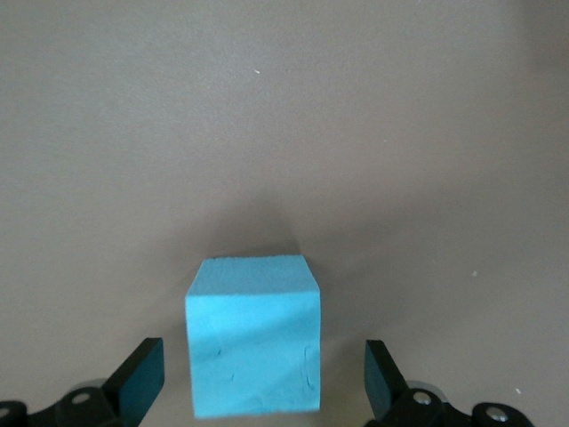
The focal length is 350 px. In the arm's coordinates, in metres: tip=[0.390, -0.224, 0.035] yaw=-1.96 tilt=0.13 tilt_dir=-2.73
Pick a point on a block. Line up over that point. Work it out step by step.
Block: at (253, 347)
Where the gripper would land: (265, 347)
Error right in the image ~ -0.006 m
Error up in the image ~ 0.006 m
Image right, in the arm's axes = (cos(yaw), sin(yaw)) = (cos(-1.96), sin(-1.96)) = (-0.379, -0.925)
Image up, in the arm's axes = (-sin(yaw), cos(yaw)) = (0.925, -0.379)
Move = error right * image right + error up * image up = -0.006 * (-0.379, -0.925) + 0.006 * (0.925, -0.379) = (0.008, 0.003) m
New position = tip + move = (0.390, -0.224) + (0.008, 0.003) = (0.398, -0.221) m
Distance to move = sqrt(0.008**2 + 0.003**2) = 0.009 m
Lined up before the move (within 0.02 m)? 0.009 < 0.02, so yes
